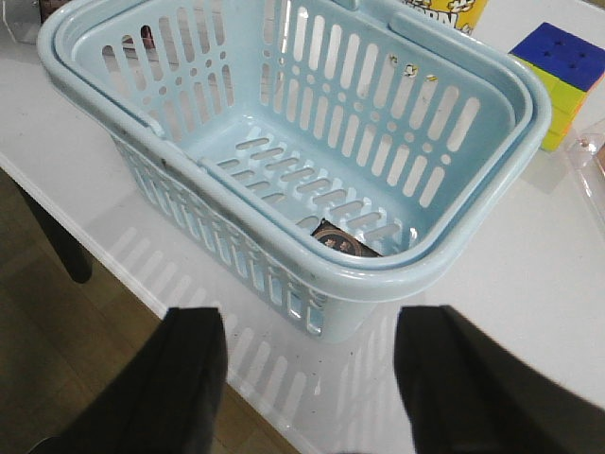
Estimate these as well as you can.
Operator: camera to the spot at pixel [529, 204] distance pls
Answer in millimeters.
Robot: I'd say 496 mm.
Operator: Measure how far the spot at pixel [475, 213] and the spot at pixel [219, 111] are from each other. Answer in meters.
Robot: Best guess: 0.34 m.
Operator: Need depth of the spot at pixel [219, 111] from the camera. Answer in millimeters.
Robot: The camera is 513 mm from the spot at pixel [219, 111].
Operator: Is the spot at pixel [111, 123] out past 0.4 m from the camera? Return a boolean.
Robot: false
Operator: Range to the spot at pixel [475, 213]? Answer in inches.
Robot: I'd estimate 10 in.
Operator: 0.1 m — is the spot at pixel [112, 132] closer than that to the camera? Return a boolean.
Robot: false
